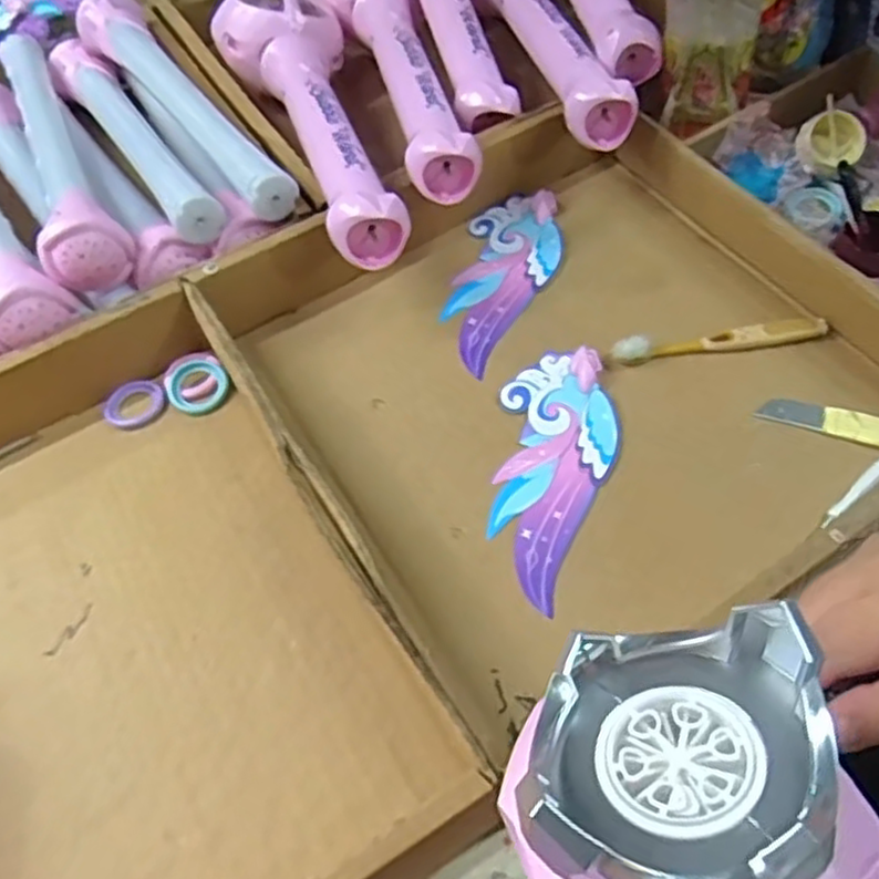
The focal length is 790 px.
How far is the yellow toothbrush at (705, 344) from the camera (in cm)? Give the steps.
Edges: (607, 354), (828, 325)
True size parallel to the image plane ≈ 14.5 cm
Size in the image = √((828 − 607)² + (354 − 325)²) = 223 px
Distance from the camera = focal length × true size / size in the image = 790 × 14.5 / 223 = 51.4 cm
